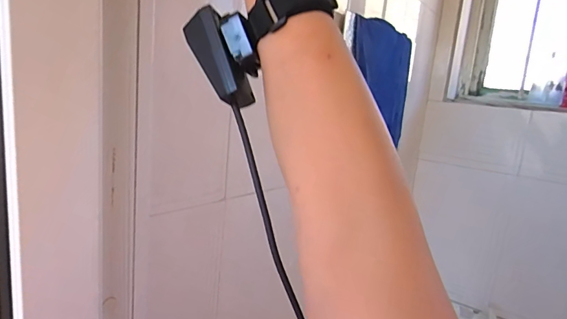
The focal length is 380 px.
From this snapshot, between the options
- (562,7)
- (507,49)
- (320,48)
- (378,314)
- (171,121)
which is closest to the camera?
(378,314)

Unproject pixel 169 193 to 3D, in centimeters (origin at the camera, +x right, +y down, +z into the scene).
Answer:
(-13.7, 4.2, 45.5)

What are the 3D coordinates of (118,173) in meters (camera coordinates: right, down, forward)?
(-0.164, 0.014, 0.378)

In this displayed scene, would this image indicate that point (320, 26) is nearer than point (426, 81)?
Yes

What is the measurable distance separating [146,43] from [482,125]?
1.105m

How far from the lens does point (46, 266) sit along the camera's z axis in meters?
0.271

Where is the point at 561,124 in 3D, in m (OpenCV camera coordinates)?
(1.304, -0.162, 1.751)

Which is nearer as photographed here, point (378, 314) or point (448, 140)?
point (378, 314)

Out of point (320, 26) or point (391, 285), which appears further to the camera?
point (320, 26)

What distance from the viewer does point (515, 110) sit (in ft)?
3.619

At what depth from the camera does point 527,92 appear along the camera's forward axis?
3.650ft

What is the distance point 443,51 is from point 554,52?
1.000ft

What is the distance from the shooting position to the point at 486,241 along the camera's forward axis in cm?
116.8

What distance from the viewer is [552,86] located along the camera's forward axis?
3.394 ft

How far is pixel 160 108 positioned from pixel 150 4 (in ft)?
0.323

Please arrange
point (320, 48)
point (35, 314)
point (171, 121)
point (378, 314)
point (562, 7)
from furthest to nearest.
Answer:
point (562, 7), point (171, 121), point (35, 314), point (320, 48), point (378, 314)

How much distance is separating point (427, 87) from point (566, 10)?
425 millimetres

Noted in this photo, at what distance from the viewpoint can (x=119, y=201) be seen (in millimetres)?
383

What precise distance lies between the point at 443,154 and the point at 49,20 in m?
1.206

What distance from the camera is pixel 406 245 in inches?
8.18

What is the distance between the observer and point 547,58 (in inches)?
43.47

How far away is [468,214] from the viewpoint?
1.206 m

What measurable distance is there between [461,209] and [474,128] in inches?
10.47
